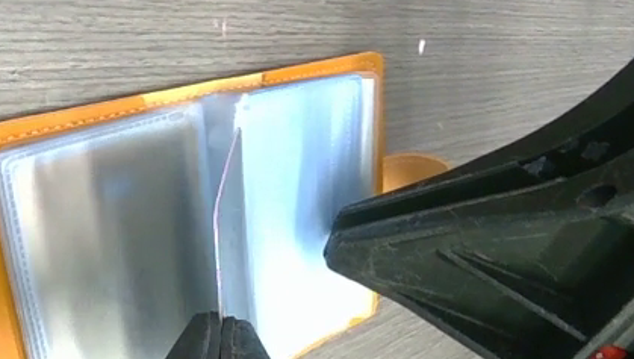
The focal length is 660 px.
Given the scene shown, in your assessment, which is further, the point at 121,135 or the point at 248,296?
the point at 248,296

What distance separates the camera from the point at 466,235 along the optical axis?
197 millimetres

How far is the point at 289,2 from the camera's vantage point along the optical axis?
209 mm

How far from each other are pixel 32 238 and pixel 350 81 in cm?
11.9

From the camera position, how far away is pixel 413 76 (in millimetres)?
267

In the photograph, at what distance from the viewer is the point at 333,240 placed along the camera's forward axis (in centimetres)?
21.0

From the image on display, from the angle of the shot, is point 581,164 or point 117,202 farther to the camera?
point 581,164

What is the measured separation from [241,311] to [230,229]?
2.9 centimetres

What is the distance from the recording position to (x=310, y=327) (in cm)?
23.4

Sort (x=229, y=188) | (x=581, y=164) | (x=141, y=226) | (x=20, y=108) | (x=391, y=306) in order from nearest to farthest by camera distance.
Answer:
(x=20, y=108), (x=141, y=226), (x=229, y=188), (x=581, y=164), (x=391, y=306)

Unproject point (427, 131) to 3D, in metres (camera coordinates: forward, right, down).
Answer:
(0.283, 0.044, -0.019)

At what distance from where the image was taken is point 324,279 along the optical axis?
23.3 centimetres

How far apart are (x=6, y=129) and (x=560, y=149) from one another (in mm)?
159

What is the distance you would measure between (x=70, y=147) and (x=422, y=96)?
0.526ft

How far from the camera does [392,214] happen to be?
0.724 feet

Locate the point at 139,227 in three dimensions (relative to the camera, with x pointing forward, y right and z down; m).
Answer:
(0.171, -0.048, 0.013)

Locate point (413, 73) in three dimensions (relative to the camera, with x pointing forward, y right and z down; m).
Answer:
(0.267, 0.036, -0.040)

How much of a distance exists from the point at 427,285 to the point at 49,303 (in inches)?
4.51

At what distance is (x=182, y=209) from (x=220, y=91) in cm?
3.6

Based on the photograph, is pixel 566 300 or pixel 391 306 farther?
pixel 391 306

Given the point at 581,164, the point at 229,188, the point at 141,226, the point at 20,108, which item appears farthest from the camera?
the point at 581,164

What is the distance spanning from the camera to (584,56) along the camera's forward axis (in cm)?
39.0

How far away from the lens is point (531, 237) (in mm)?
196
